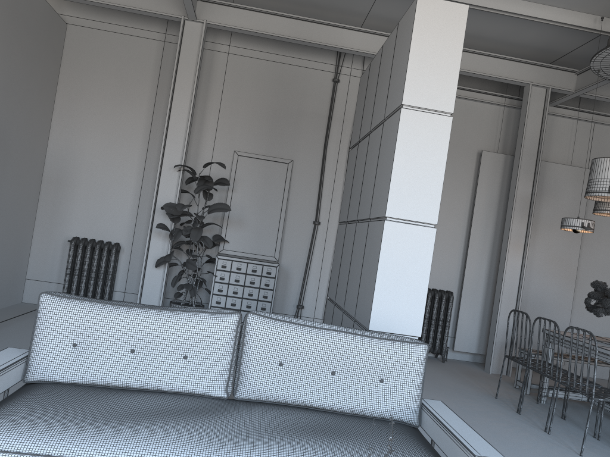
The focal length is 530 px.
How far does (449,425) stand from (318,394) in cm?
66

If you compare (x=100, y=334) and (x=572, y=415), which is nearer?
(x=100, y=334)

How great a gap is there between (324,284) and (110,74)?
4.08 m

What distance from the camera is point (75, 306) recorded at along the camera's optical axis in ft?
8.63

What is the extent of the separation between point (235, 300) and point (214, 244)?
0.77 metres

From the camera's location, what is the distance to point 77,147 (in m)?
7.07

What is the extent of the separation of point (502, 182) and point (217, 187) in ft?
13.1

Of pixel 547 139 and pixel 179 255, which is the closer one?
pixel 179 255

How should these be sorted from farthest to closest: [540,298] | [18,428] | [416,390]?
[540,298] > [416,390] > [18,428]

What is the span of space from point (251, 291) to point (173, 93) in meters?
2.65

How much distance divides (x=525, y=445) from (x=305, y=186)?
4284 mm

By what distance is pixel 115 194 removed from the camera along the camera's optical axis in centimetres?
711

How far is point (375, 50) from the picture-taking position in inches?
269

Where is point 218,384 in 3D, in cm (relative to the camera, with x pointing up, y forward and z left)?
(-79, 266, 44)

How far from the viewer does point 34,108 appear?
6.48m

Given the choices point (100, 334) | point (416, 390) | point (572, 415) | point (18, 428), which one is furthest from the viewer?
point (572, 415)

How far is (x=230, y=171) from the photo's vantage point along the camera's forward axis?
7269 millimetres

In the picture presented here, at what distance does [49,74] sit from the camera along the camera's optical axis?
6.74m

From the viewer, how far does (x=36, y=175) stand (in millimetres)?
6830

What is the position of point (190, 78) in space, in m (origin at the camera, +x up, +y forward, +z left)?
(1.87, 6.59, 1.42)

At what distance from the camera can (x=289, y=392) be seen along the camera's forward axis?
8.84 ft

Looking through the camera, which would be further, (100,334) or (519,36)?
(519,36)

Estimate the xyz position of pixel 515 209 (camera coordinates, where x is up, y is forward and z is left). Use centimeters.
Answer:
(26, 702, -280)
